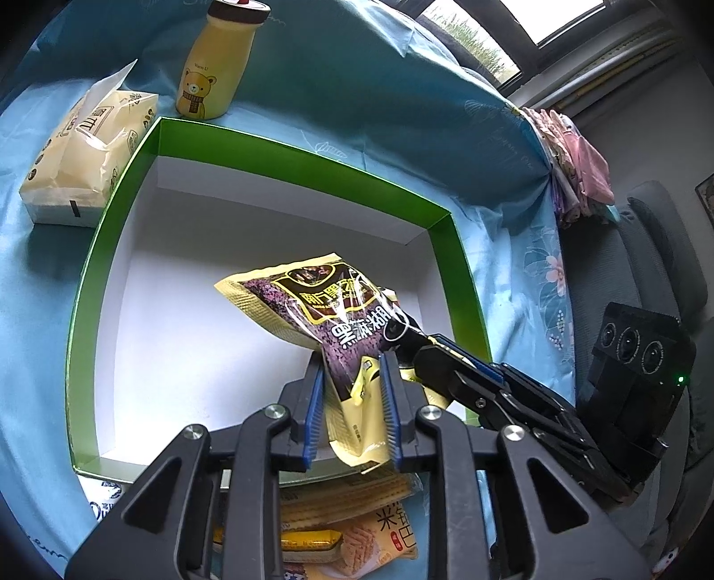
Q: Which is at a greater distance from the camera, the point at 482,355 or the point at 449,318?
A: the point at 449,318
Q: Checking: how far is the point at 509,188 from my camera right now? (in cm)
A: approximately 49.7 cm
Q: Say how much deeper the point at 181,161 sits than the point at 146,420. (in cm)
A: approximately 3.8 cm
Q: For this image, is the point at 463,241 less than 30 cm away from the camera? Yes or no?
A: no
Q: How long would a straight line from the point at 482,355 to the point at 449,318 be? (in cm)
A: approximately 5.0 cm
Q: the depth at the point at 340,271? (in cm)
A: approximately 14.2 cm
